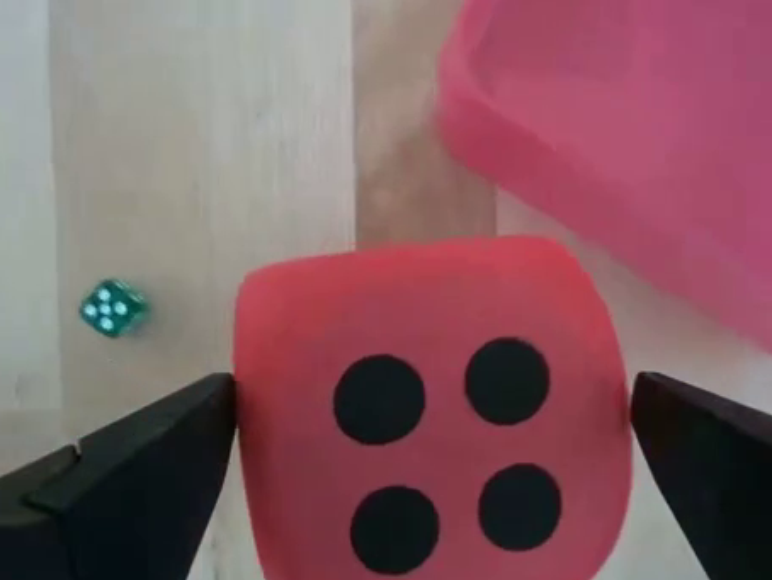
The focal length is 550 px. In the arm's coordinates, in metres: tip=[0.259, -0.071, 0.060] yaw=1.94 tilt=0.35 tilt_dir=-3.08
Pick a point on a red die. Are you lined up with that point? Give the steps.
Red die: at (431, 414)
Going straight down, the gripper lands at: (443, 398)
Gap right in the image: about -0.005 m
Gap up in the image: about -0.001 m
Image right, in the arm's axes = (cos(yaw), sin(yaw)) = (cos(1.94), sin(1.94)) = (-0.361, 0.933)
Image up, in the arm's axes = (-sin(yaw), cos(yaw)) = (-0.933, -0.361)
Move = gap right * image right + gap up * image up = -0.005 * (-0.361, 0.933) + (-0.001) * (-0.933, -0.361) = (0.003, -0.004) m
Goal = tip + move = (0.259, -0.071) + (0.003, -0.004) = (0.262, -0.075) m
Length of the move = sqrt(0.003^2 + (-0.004)^2) = 0.005 m
Lined up (within 0.02 m)? 0.005 < 0.02, so yes
